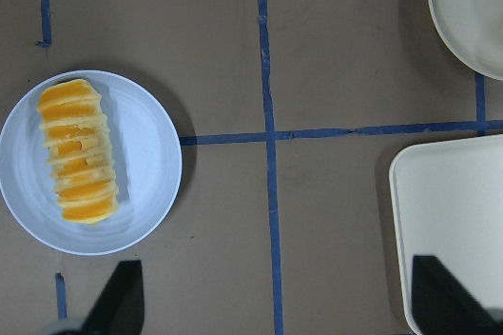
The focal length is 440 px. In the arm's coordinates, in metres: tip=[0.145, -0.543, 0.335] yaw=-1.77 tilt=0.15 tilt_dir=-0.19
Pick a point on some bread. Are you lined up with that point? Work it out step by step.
Bread: pixel (73, 126)
Going straight down, the gripper lands at: (254, 170)
Offset right in the picture: about -0.186 m
Offset up in the picture: about 0.055 m
Picture right, in the arm's axes = (cos(yaw), sin(yaw)) = (cos(-1.77), sin(-1.77)) = (-0.198, -0.980)
Picture up, in the arm's axes = (-sin(yaw), cos(yaw)) = (0.980, -0.198)
Move = offset right * picture right + offset up * picture up = -0.186 * (-0.198, -0.980) + 0.055 * (0.980, -0.198) = (0.091, 0.171) m
New position = tip + move = (0.145, -0.543) + (0.091, 0.171) = (0.236, -0.372) m
Length of the move = sqrt(0.091^2 + 0.171^2) = 0.194 m
Lined up (within 0.02 m)? 0.194 >= 0.02, so no
